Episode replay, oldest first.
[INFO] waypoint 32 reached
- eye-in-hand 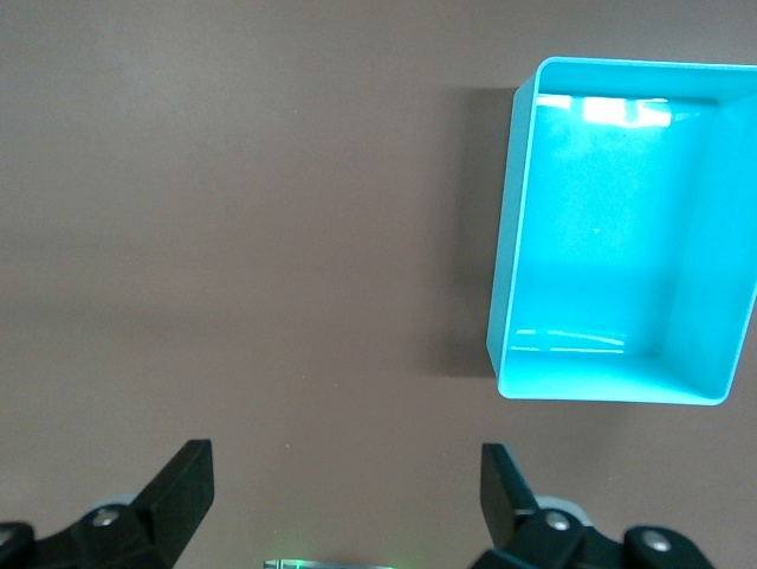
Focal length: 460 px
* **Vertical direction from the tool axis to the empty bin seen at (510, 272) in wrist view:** up
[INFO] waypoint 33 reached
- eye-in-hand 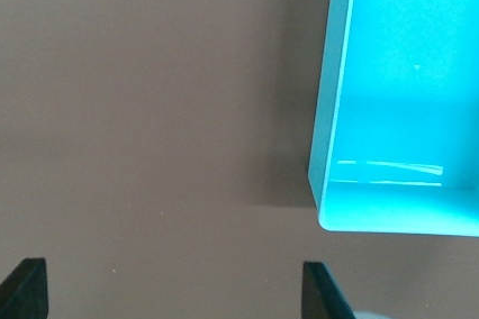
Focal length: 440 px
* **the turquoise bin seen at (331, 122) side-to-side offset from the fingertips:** right: 0.135 meters
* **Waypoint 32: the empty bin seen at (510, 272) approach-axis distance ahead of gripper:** 0.283 meters
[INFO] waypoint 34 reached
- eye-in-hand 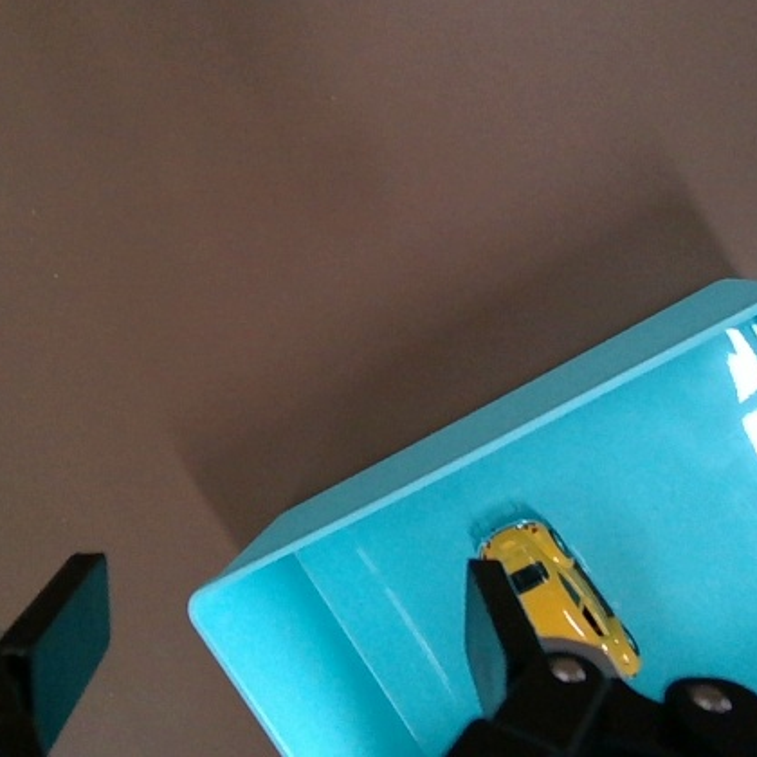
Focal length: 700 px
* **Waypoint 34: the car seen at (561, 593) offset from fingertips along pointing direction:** 0.186 meters
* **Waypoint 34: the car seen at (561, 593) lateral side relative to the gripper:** right
